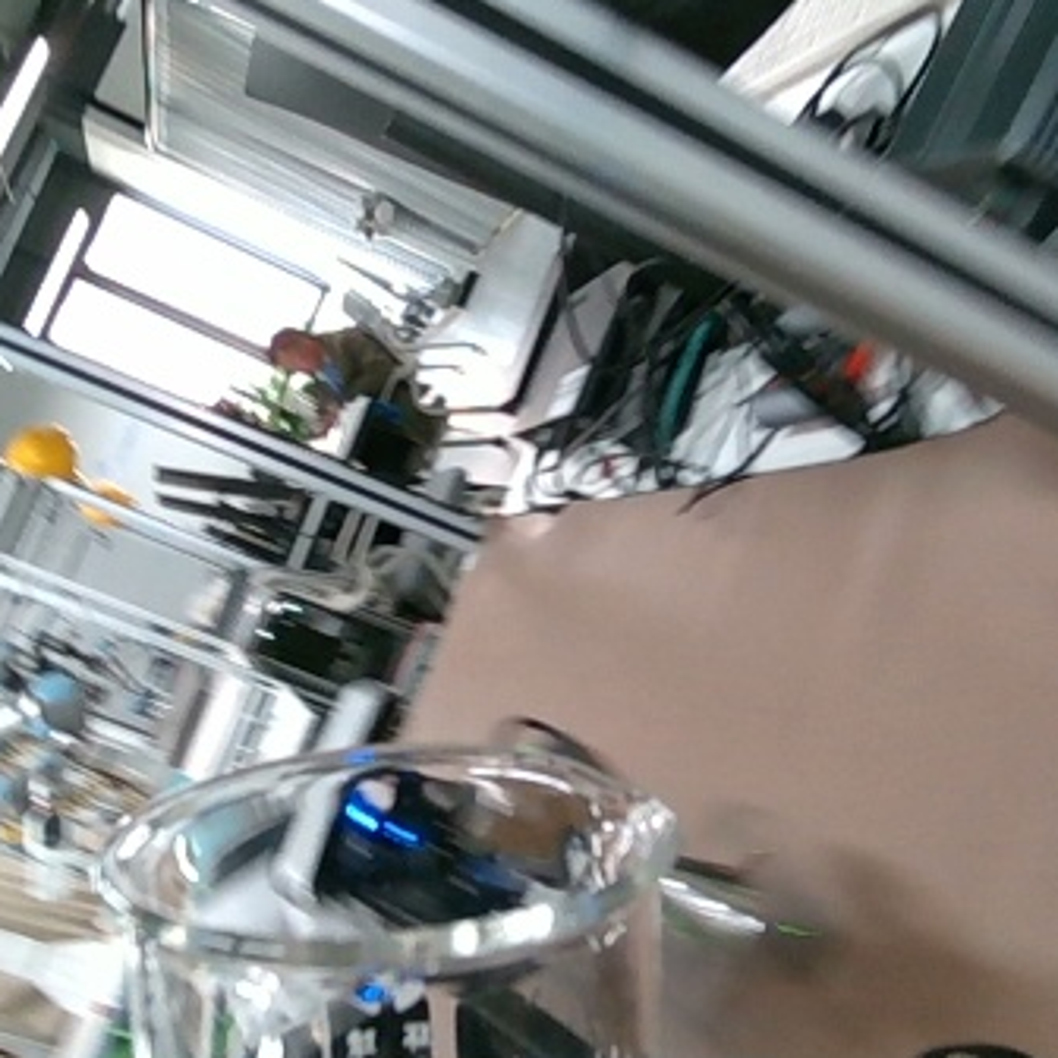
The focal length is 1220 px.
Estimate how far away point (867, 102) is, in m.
0.932
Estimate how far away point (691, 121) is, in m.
0.353
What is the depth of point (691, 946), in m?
0.675
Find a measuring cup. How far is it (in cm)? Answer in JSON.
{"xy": [395, 990], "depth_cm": 9.5}
